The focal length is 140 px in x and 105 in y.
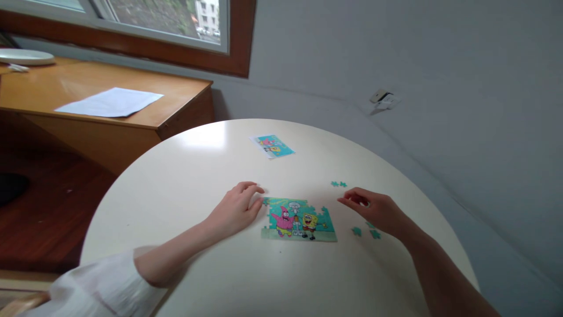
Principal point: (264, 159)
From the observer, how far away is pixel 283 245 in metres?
0.248

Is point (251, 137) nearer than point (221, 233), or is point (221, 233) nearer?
point (221, 233)

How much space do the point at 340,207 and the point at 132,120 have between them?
2.399 feet

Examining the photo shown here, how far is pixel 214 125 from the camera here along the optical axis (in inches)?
20.35

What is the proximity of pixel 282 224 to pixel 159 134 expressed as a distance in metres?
0.574

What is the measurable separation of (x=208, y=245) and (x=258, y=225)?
101 millimetres

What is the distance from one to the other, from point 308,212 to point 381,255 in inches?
6.06

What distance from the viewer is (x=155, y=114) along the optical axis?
0.536 meters

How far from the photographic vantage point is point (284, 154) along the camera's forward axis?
0.443m

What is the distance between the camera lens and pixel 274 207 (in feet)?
0.981

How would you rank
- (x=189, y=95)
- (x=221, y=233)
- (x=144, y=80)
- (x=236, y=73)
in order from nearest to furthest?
(x=221, y=233)
(x=189, y=95)
(x=144, y=80)
(x=236, y=73)

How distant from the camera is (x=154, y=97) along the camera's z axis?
0.620 m

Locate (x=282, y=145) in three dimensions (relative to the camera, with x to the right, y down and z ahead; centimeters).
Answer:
(5.9, -6.3, 47.3)

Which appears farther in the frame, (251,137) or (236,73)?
(236,73)

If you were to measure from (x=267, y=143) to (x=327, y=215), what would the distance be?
31.4 cm

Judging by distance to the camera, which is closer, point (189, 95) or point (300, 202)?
point (300, 202)

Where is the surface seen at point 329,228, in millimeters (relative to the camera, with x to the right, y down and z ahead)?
(132, 186, 286)

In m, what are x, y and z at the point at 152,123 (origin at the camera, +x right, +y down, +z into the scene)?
(-0.394, -0.171, 0.493)

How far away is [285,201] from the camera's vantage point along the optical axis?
31.4 cm

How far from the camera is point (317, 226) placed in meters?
0.285

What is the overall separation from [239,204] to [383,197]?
9.49 inches

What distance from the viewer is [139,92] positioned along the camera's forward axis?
0.631 m

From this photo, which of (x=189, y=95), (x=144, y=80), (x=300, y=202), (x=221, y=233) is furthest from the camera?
(x=144, y=80)
